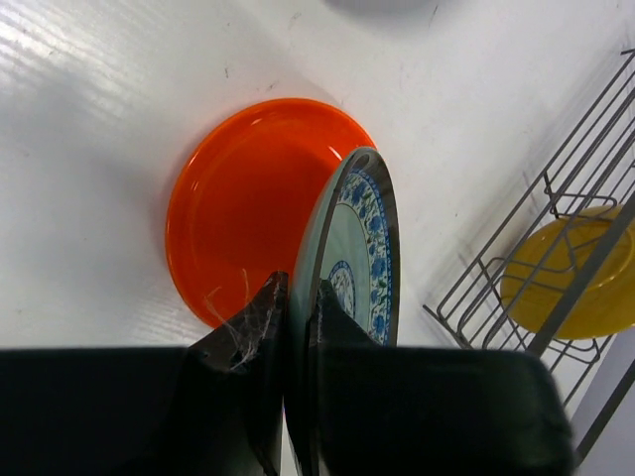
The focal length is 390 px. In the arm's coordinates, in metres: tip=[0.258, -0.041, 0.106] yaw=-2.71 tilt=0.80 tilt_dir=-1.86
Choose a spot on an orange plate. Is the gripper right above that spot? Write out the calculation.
Orange plate: at (248, 188)
Spot straight below the gripper: (216, 229)
Error right in the picture ~ 0.021 m
Error up in the picture ~ 0.021 m
Picture right, in the arm's axes = (cos(yaw), sin(yaw)) = (cos(-2.71), sin(-2.71)) = (-0.908, -0.418)
Picture up, in the arm's axes = (-sin(yaw), cos(yaw)) = (0.418, -0.908)
Move = error right * picture right + error up * picture up = 0.021 * (-0.908, -0.418) + 0.021 * (0.418, -0.908) = (-0.010, -0.028) m
Goal = tip + move = (0.258, -0.041) + (-0.010, -0.028) = (0.248, -0.069) m
Distance to move = sqrt((-0.010)**2 + (-0.028)**2) = 0.030 m
Lined up (within 0.02 m)? 0.030 >= 0.02, so no
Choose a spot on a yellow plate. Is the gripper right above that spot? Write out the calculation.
Yellow plate: at (605, 309)
Spot straight below the gripper: (216, 229)
Error right in the picture ~ 0.251 m
Error up in the picture ~ -0.074 m
Picture right, in the arm's axes = (cos(yaw), sin(yaw)) = (cos(-2.71), sin(-2.71)) = (-0.908, -0.418)
Picture up, in the arm's axes = (-sin(yaw), cos(yaw)) = (0.418, -0.908)
Move = error right * picture right + error up * picture up = 0.251 * (-0.908, -0.418) + (-0.074) * (0.418, -0.908) = (-0.259, -0.038) m
Goal = tip + move = (0.258, -0.041) + (-0.259, -0.038) = (-0.001, -0.079) m
Distance to move = sqrt((-0.259)**2 + (-0.038)**2) = 0.262 m
Lined up (within 0.02 m)? 0.262 >= 0.02, so no
